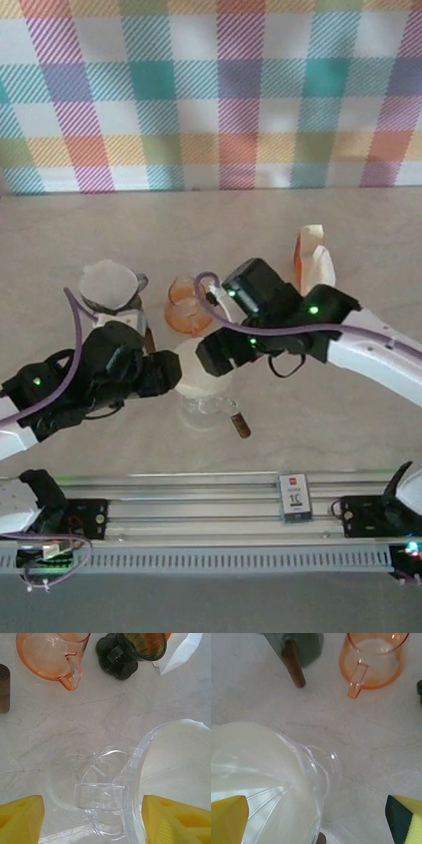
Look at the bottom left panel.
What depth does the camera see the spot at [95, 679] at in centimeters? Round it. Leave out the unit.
32
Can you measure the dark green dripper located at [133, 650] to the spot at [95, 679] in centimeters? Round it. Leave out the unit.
9
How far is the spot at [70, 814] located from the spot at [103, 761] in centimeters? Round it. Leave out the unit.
10
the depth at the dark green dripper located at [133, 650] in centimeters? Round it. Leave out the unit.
27
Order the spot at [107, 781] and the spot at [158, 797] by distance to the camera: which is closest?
spot at [158, 797]
